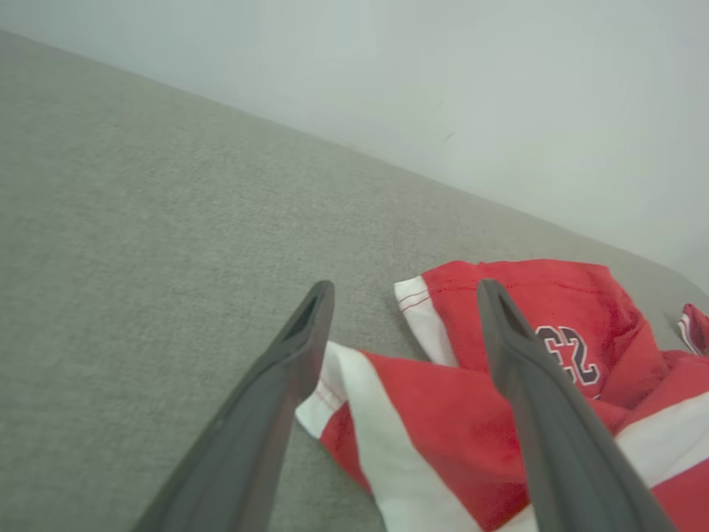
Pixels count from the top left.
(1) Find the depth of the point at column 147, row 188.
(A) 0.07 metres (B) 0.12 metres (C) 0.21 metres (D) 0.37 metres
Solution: C
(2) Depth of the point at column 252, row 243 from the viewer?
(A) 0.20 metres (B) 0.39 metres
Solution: A
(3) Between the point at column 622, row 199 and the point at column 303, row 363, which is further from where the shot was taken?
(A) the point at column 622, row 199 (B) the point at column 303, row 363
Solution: A
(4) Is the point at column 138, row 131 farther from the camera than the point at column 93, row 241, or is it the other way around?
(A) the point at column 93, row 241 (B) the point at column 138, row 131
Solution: B
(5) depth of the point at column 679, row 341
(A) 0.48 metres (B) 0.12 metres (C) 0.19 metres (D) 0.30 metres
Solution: D
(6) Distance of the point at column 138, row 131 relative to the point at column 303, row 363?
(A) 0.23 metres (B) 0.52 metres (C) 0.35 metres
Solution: A
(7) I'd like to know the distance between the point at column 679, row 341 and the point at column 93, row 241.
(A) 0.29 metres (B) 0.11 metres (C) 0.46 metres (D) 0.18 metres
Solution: C
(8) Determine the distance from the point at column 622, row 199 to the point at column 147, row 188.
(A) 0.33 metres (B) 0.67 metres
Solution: B
